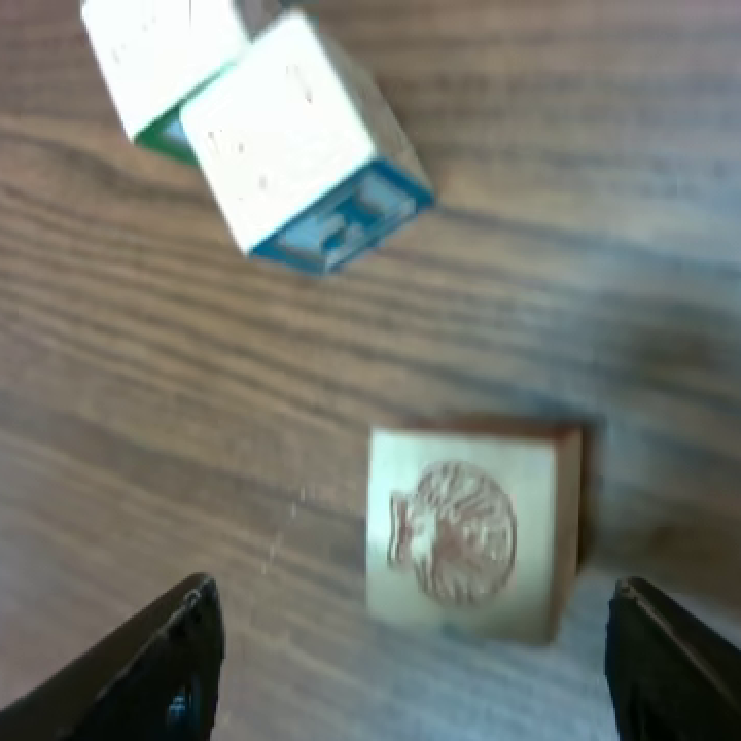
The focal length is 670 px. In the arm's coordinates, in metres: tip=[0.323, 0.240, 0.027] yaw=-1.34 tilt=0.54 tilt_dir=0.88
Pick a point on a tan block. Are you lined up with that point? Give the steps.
Tan block: at (470, 534)
Where the gripper would land: (426, 596)
Error right in the image ≈ 0.006 m
Error up in the image ≈ 0.010 m
Image right, in the arm's axes = (cos(yaw), sin(yaw)) = (cos(-1.34), sin(-1.34)) = (0.229, -0.973)
Image up, in the arm's axes = (-sin(yaw), cos(yaw)) = (0.973, 0.229)
Move = error right * image right + error up * image up = 0.006 * (0.229, -0.973) + 0.010 * (0.973, 0.229) = (0.011, -0.004) m
Goal = tip + move = (0.323, 0.240) + (0.011, -0.004) = (0.334, 0.236) m
Length of the move = sqrt(0.011^2 + (-0.004)^2) = 0.012 m
Lined up (within 0.02 m)? 0.012 < 0.02, so yes
